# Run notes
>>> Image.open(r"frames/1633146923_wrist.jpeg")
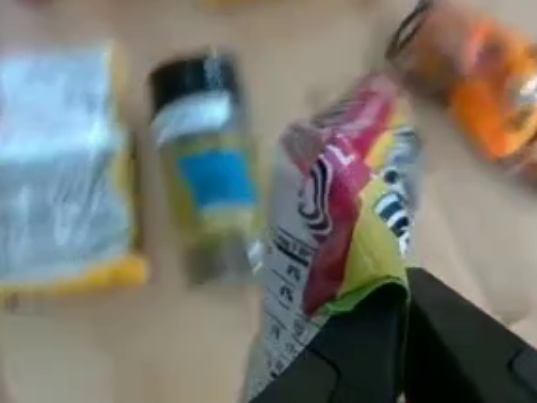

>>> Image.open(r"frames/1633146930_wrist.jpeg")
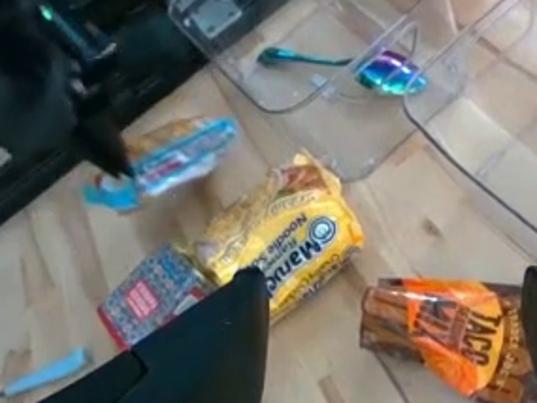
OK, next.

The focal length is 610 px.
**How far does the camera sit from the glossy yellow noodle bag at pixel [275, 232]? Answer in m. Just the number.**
0.454

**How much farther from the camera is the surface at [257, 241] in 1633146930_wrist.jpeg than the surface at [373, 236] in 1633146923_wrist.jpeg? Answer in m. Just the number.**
0.363

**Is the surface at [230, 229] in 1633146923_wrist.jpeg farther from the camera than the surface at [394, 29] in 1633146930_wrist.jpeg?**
No.

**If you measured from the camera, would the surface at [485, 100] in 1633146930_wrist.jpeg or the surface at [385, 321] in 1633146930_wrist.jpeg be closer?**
surface at [385, 321] in 1633146930_wrist.jpeg

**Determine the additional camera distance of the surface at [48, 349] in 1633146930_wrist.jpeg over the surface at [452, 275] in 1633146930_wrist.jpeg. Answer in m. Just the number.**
0.176

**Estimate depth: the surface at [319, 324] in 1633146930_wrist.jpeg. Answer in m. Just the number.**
0.439

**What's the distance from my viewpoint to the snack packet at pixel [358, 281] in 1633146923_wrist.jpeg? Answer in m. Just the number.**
0.094

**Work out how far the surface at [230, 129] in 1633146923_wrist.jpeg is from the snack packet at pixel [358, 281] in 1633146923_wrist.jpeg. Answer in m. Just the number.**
0.188

